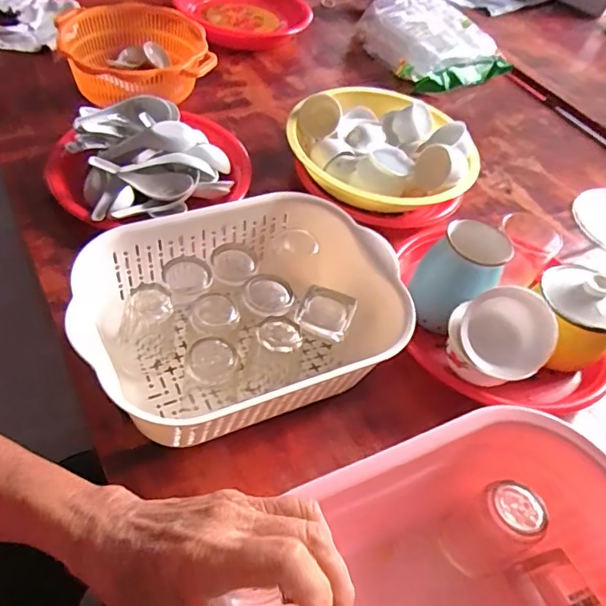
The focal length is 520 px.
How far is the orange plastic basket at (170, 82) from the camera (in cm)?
85.5
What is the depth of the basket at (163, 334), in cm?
51.7
